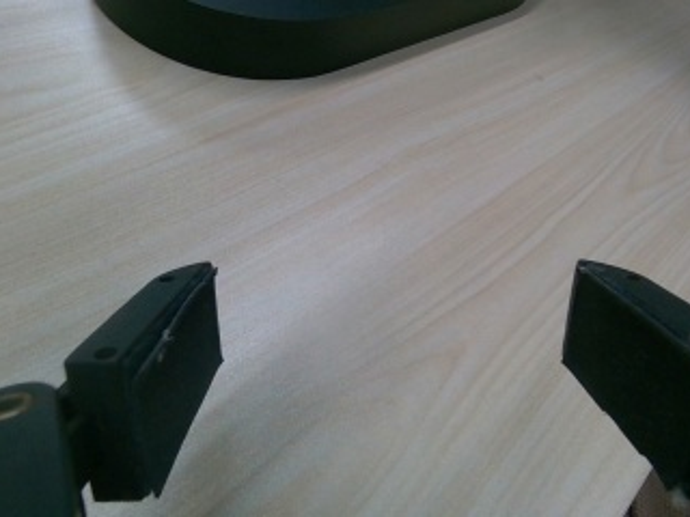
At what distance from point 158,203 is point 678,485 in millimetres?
157

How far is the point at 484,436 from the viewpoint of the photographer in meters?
0.15

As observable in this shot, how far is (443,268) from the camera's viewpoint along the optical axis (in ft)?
0.58

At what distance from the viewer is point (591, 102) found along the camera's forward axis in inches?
10.34

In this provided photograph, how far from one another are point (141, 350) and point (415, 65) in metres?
0.21

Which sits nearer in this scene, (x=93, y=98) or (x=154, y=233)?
(x=154, y=233)

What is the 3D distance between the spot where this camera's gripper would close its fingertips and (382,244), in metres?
0.07

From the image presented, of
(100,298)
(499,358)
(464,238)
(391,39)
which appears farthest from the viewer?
(391,39)

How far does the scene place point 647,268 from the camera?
0.671 ft

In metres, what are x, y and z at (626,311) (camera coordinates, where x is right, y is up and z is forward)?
(0.048, -0.009, 0.079)

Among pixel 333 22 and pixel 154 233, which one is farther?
pixel 333 22

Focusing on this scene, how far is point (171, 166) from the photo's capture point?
0.17 meters

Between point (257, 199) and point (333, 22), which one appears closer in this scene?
point (257, 199)

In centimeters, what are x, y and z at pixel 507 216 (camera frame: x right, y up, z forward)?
(7.0, 1.8, 20.0)

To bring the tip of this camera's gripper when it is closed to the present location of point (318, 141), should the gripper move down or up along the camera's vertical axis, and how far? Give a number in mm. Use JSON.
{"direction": "up", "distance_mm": 57}

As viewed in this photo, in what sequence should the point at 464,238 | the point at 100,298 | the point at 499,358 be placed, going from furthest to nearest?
the point at 464,238 > the point at 499,358 > the point at 100,298

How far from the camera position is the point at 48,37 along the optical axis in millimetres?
189

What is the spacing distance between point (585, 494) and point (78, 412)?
14.8 cm

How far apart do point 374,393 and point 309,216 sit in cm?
6.8

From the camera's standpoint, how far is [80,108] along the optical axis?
6.90 inches

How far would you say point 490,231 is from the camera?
19.3 cm

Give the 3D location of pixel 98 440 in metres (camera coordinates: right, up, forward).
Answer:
(-0.035, -0.025, 0.065)

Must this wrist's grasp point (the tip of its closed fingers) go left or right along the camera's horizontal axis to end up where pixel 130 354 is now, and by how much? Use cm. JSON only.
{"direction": "left", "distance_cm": 4.0}

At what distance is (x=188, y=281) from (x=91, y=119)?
12.2 centimetres

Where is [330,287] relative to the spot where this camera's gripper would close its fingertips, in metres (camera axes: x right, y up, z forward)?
(-0.015, -0.003, 0.048)

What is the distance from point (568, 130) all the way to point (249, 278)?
0.19m

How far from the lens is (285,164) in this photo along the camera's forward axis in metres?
0.18
